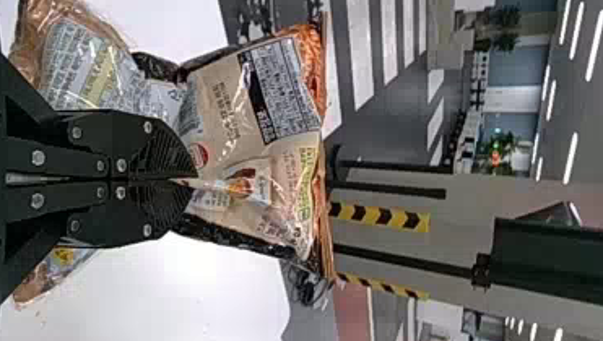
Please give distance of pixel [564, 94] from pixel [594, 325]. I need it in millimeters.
8670
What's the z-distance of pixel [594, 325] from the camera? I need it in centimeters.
210.1
